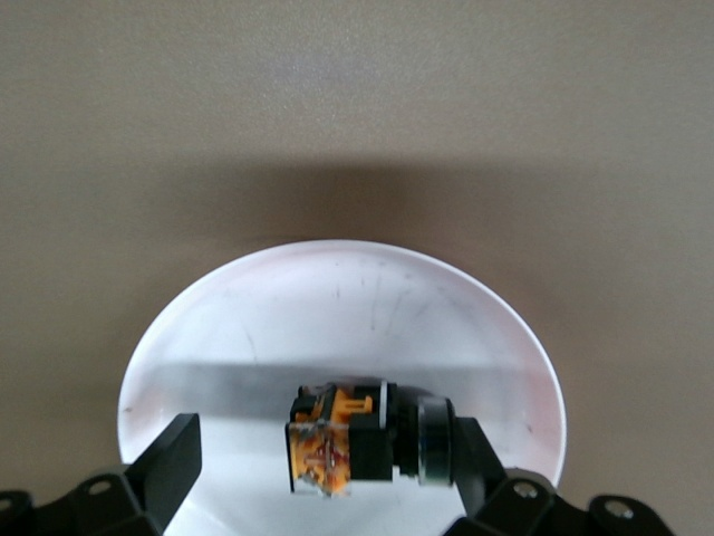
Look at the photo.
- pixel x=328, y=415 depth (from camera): 17.0 cm
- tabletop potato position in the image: no tabletop potato in this image
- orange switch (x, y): x=357, y=438
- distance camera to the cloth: cloth not found
